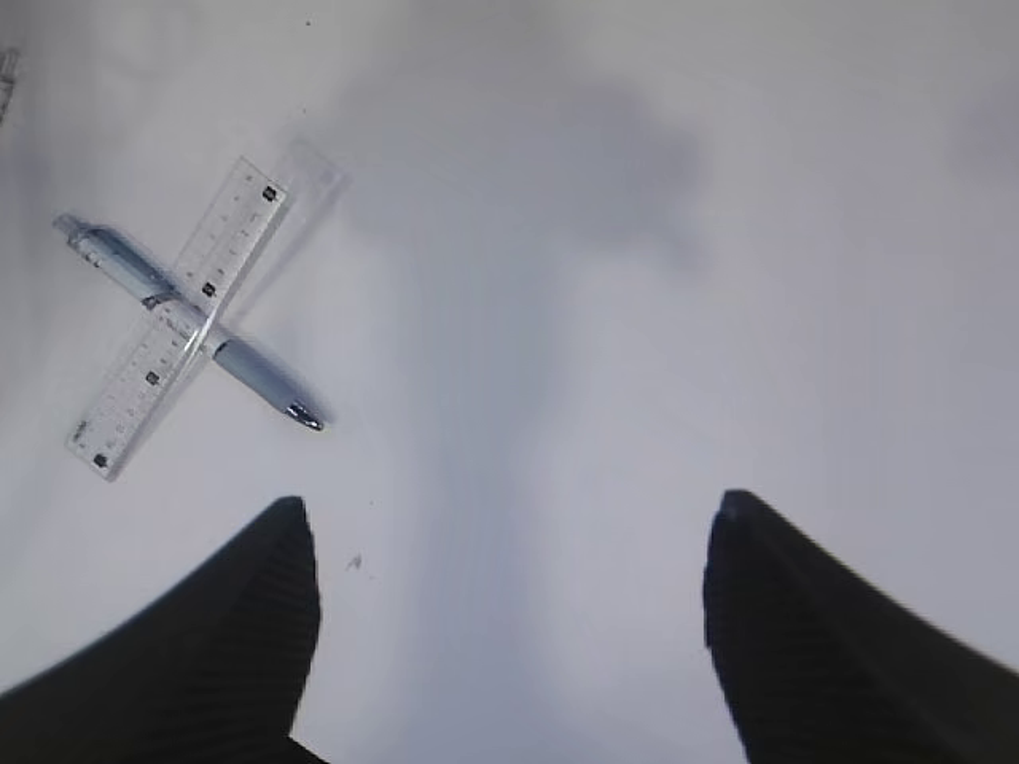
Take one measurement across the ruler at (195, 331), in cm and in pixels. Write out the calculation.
Physical size: about 3.2 cm
Edges: (155, 306), (217, 345)
Apparent size = sqrt((217 - 155)^2 + (345 - 306)^2) = 73 px
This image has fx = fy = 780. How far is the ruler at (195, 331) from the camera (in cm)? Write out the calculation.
Depth = focal length * physical size / apparent size = 780 * 3.2 / 73 = 34.2 cm
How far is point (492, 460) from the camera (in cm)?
33.3
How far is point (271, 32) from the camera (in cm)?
33.4
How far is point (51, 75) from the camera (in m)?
0.35
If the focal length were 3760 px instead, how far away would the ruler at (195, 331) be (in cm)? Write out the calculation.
Depth = focal length * physical size / apparent size = 3760 * 3.2 / 73 = 164.8 cm
